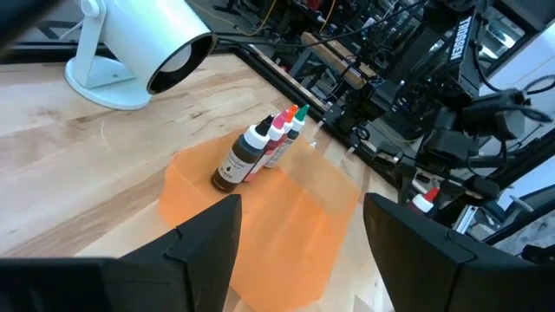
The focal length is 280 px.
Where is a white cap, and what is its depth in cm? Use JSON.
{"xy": [257, 141], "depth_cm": 32.2}
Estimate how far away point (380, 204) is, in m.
0.09
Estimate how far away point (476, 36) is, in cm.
51.5
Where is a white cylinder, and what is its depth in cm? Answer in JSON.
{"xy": [159, 38], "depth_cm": 29.9}
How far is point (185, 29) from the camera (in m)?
0.31
